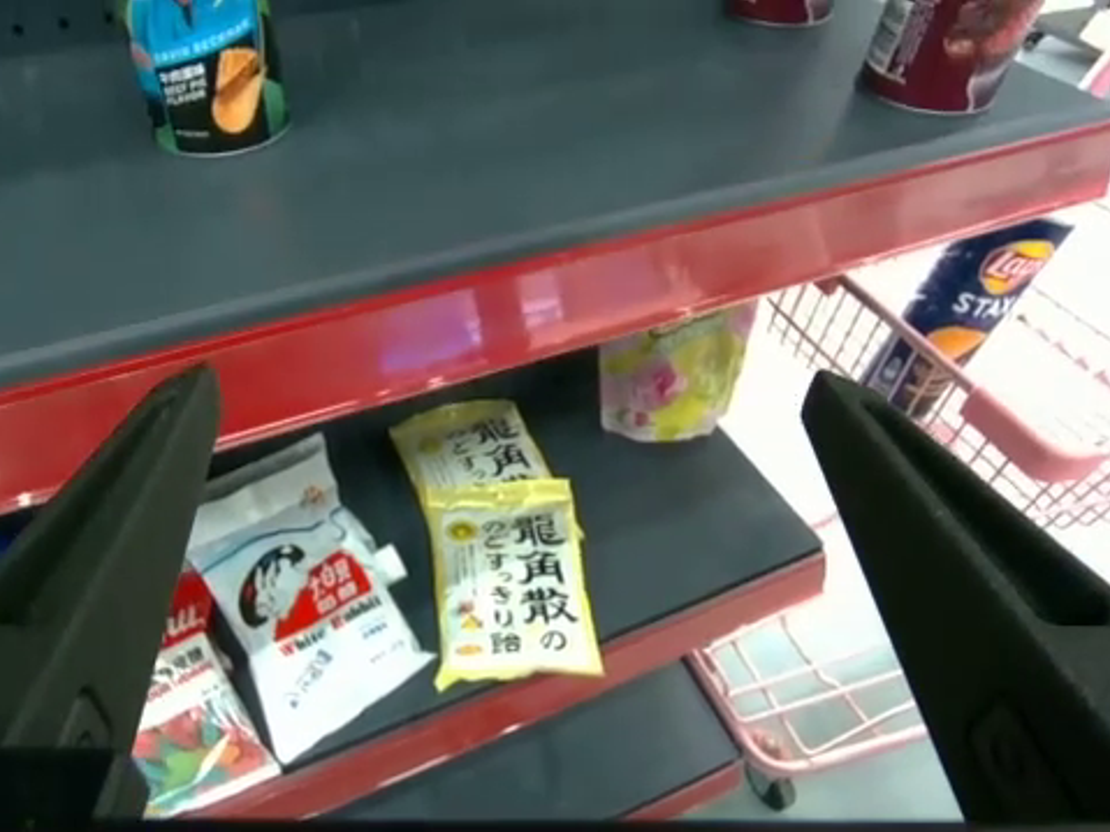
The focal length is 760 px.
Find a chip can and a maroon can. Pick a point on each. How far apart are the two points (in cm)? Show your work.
Chip can: at (207, 56), depth ≈ 32.0 cm
Maroon can: at (948, 40), depth ≈ 35.8 cm
Offset across the image ≈ 34.2 cm
Depth offset = 35.8 − 32.0 = 3.8 cm
Total distance = √(offset across the image² + depth offset²) = √(34.2² + 3.8²) = 34.4 cm
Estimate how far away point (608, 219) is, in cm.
30.4
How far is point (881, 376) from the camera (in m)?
0.655
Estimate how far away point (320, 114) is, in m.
0.379
